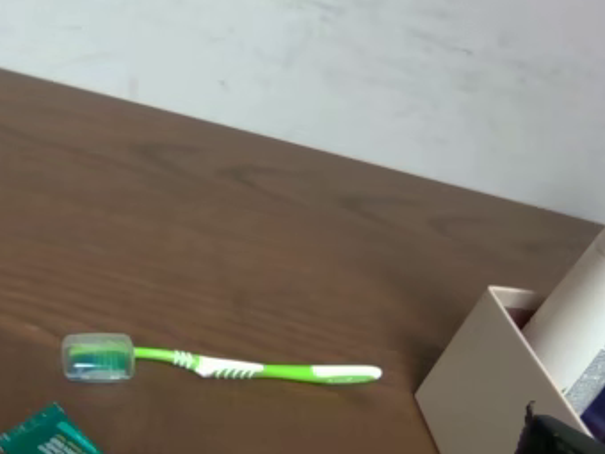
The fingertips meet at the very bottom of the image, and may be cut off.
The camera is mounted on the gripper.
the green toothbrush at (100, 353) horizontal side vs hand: left
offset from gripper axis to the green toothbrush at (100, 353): 7 cm left and 11 cm down
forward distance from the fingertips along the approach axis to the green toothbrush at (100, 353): 18 cm
